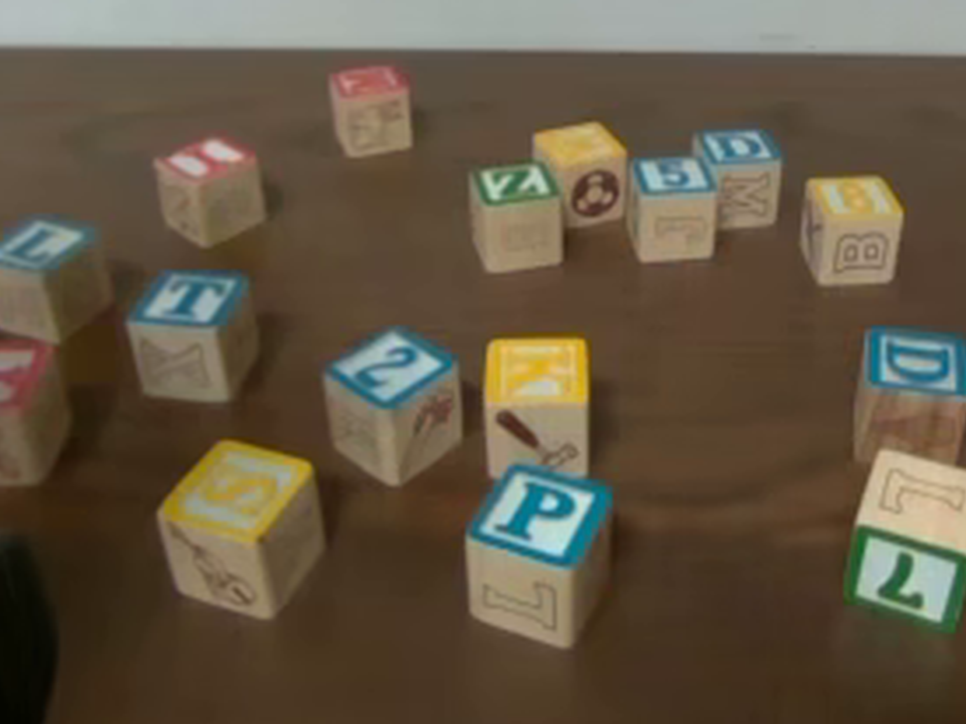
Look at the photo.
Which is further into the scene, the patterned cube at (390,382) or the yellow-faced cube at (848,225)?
The yellow-faced cube
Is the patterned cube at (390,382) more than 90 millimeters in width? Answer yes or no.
No
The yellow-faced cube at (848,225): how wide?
35 millimeters
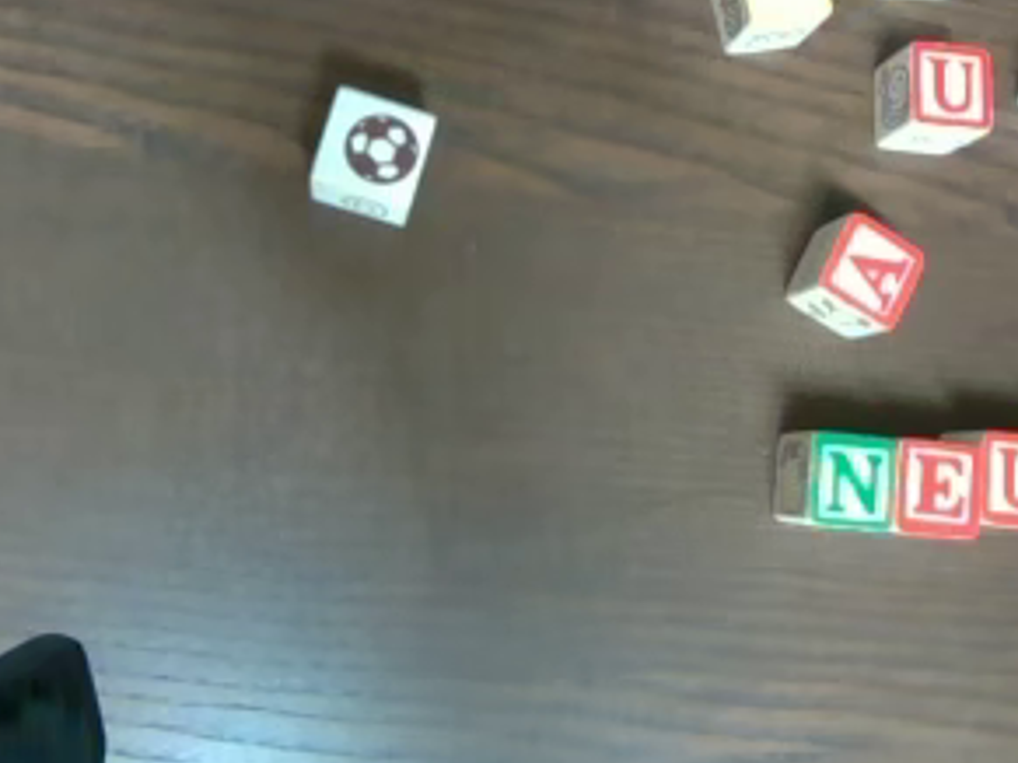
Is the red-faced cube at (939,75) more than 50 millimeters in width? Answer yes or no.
No
